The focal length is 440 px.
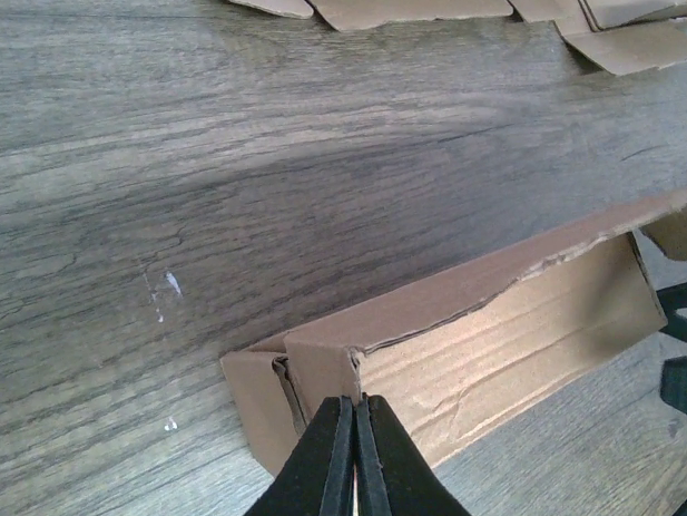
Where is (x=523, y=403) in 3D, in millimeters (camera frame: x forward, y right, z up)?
(153, 64, -52)

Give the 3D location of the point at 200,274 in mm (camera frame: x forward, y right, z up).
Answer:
(212, -69, -8)

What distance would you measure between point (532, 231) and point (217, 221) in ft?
0.711

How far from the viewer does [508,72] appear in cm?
33.7

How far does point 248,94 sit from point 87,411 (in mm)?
177

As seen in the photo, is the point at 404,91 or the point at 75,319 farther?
the point at 404,91

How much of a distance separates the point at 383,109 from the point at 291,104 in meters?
0.062

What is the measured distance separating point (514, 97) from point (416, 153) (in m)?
0.113

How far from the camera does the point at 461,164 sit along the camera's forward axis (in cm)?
29.6

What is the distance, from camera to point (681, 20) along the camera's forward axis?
16.93 inches

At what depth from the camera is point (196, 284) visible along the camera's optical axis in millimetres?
210

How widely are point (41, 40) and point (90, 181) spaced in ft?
0.239

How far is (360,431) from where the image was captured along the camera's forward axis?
0.253 ft

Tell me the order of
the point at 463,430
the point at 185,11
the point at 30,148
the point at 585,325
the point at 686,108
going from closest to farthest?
the point at 463,430
the point at 585,325
the point at 30,148
the point at 185,11
the point at 686,108

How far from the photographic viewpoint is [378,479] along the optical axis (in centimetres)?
6.1

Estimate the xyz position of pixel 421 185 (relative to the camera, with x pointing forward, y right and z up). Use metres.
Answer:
(0.278, 0.050, 0.046)

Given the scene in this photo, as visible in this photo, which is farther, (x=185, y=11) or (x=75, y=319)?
(x=185, y=11)

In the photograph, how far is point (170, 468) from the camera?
0.617 feet

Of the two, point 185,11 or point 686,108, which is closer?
point 185,11

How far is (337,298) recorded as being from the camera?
23.8cm

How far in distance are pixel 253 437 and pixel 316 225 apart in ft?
0.369

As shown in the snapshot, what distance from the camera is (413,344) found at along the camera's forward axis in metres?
0.139

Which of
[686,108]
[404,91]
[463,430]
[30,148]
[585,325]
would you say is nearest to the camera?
[463,430]
